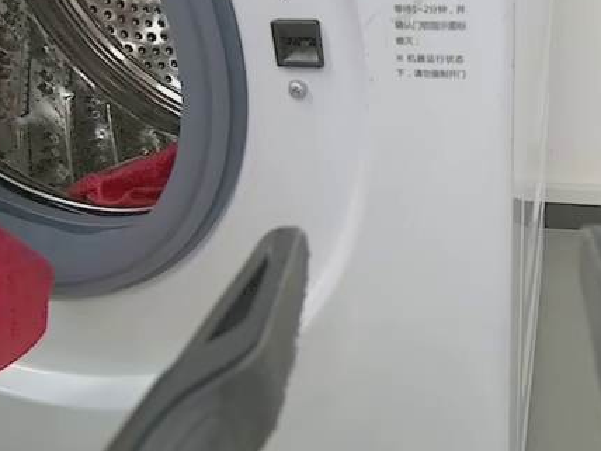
| camera distance pixel <70, 195> minus pixel <468, 354> (millimeters) | 201 |
| estimated depth of pixel <573, 149> (millimeters) | 899 |
| measured depth of pixel <96, 378> (millimeters) | 507 |
| distant one of pixel <348, 326>, pixel <114, 217> | pixel <114, 217> |
| pixel <298, 76> camera depth (millimeters) | 327 |
| distance pixel <96, 378> to pixel <298, 76> (millimeters) | 286 |
| pixel <573, 149>–pixel <70, 195> distance (millimeters) | 644 |
